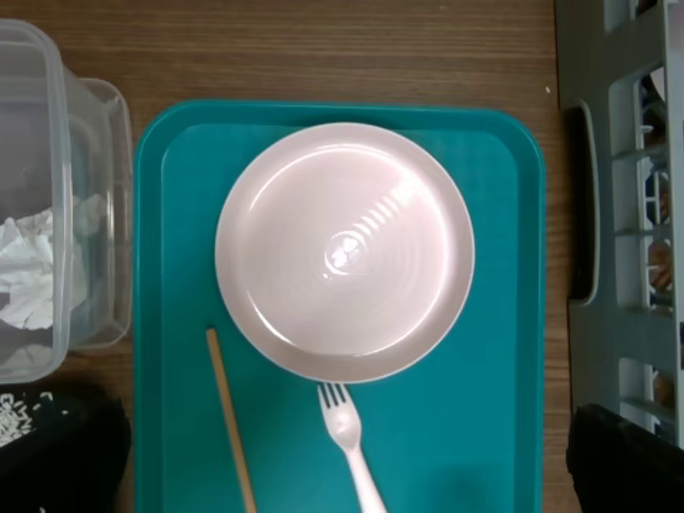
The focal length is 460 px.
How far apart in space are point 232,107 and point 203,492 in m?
0.284

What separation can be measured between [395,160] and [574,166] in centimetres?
15.3

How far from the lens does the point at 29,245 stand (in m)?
0.288

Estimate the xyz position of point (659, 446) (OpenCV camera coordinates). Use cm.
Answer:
(5.0, 3.0, 7.1)

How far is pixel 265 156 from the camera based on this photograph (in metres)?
0.327

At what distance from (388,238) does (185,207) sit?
0.497 feet

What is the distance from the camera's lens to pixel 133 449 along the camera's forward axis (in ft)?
1.090

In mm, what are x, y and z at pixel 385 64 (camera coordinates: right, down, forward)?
(34, -149, 359)

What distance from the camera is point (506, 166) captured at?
363 millimetres

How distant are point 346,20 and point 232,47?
0.090 meters

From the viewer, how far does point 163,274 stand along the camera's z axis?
13.43 inches

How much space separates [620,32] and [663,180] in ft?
0.343

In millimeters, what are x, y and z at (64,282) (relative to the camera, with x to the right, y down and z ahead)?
(-142, 13, 238)

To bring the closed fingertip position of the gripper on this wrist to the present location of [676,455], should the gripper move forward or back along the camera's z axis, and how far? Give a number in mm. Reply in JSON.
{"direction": "back", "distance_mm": 26}

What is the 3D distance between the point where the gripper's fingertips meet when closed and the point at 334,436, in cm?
27.2

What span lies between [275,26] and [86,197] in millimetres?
185

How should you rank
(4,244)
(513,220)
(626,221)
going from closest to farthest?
1. (4,244)
2. (626,221)
3. (513,220)

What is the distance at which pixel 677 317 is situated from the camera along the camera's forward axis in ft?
0.885

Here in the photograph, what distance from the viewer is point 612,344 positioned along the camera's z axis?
0.325 m

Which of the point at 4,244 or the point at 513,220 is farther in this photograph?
the point at 513,220

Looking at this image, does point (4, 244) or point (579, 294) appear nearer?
point (4, 244)

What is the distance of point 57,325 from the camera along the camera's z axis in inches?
9.39

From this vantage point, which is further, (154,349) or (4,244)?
(154,349)

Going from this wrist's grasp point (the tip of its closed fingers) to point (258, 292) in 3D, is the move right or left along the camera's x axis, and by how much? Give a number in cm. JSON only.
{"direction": "left", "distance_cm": 6.2}

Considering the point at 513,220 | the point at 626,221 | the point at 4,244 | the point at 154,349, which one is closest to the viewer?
the point at 4,244

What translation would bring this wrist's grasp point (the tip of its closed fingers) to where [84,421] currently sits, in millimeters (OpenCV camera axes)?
(-46, -5, -14)

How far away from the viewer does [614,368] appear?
0.325 metres
